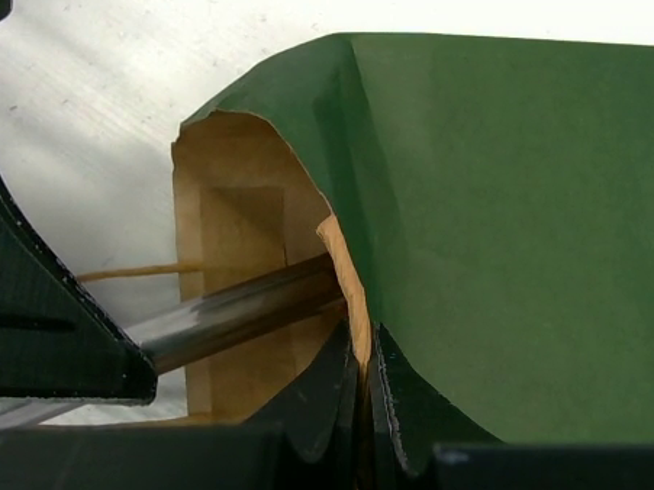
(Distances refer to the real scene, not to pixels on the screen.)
The spot at (132, 184) and the spot at (189, 353) sit about 0.15 m from each other.
The depth of the spot at (598, 128) is 0.27 m.
For the spot at (588, 31) versus the spot at (245, 218), closer to the camera is the spot at (245, 218).
The distance between the camera and the spot at (376, 355) comes out to 0.12 m.
